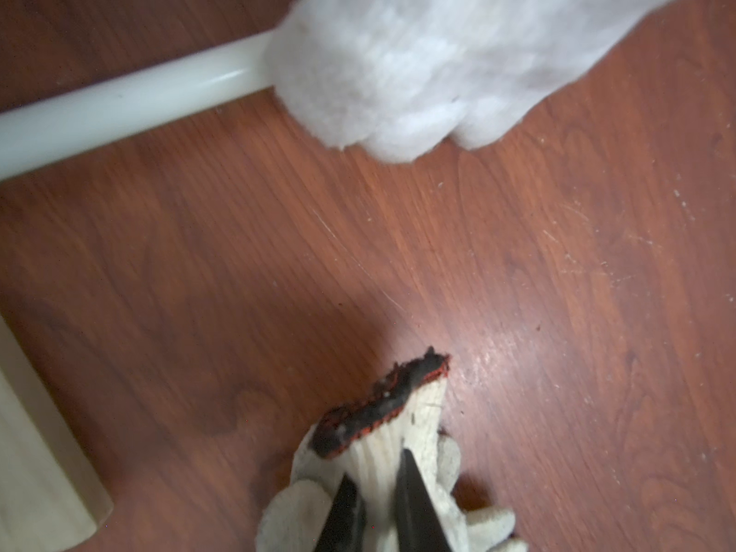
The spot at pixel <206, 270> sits thirteen centimetres from the camera.
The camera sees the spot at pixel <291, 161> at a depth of thirteen centimetres.
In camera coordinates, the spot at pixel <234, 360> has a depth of thirteen centimetres.
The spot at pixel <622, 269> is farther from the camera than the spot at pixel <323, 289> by three centimetres.
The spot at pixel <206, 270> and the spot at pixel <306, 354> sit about five centimetres from each other.
